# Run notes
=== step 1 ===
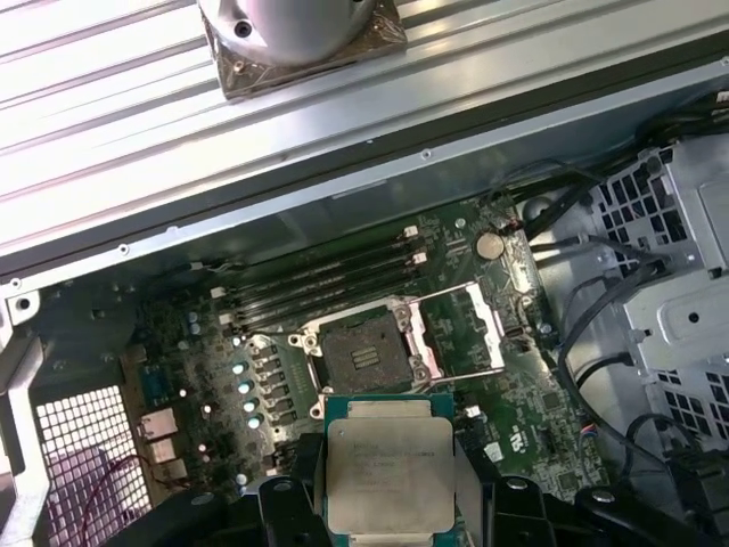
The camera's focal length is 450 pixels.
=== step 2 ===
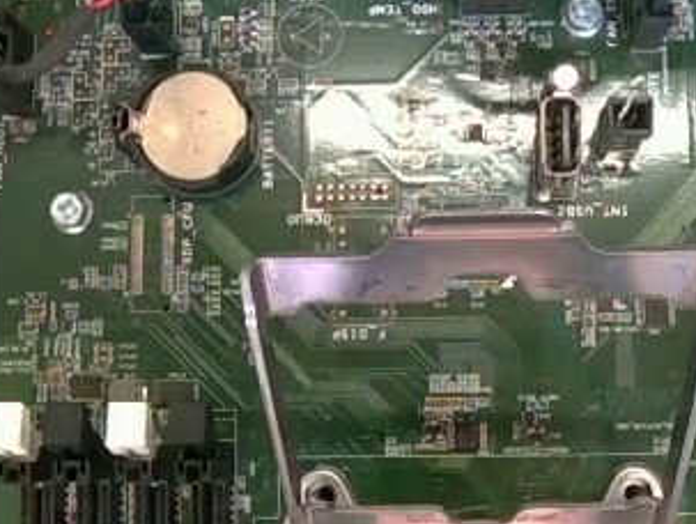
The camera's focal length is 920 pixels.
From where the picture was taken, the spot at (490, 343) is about 0.162 m away.
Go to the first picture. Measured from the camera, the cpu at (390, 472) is 0.151 m away.
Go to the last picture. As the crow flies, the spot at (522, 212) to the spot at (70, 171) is 0.083 m.
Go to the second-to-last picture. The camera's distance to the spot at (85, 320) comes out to 0.247 m.
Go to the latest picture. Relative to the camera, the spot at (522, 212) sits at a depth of 0.159 m.
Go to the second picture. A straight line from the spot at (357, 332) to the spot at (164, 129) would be 0.050 m long.
